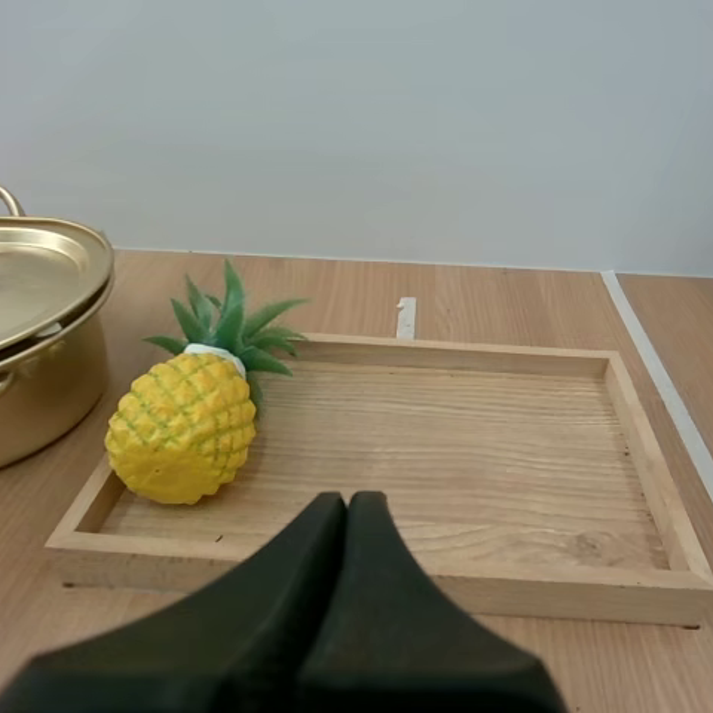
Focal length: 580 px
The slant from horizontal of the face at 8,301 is 6°.
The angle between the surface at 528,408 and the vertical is 89°.
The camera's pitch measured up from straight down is 54°.
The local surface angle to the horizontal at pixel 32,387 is 75°.
